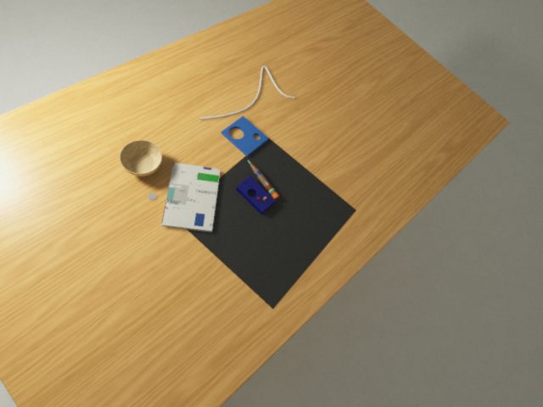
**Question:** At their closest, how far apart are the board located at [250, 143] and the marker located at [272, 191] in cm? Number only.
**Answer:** 1.8

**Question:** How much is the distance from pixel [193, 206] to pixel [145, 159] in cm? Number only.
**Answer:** 20.0

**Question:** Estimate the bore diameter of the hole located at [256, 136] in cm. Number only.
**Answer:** 2.5

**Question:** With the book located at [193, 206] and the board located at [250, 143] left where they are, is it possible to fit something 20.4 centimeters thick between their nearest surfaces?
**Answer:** no

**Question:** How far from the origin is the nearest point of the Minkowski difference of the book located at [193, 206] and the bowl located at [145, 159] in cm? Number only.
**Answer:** 3.6

